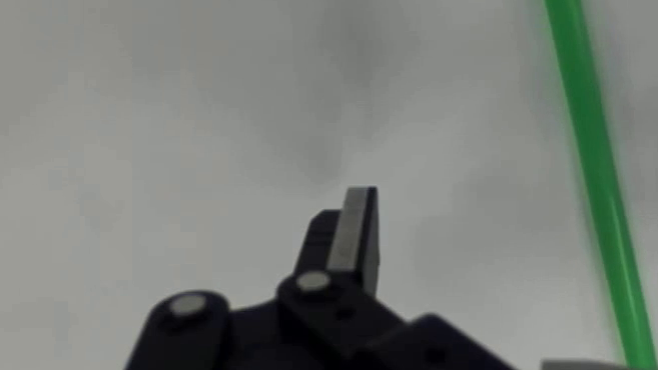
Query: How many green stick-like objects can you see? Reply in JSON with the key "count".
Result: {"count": 1}
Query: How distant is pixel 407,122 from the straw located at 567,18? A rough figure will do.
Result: 2 inches
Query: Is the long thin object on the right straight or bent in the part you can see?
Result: The part in view is straight.
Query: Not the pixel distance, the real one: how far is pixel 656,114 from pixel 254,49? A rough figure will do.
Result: 4 inches
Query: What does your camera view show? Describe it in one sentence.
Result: A dark gripper part reaches in from the bottom over a plain pale grey surface, with a shiny green straw-like rod running down the right side.
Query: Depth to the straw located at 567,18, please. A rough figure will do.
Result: 6 inches
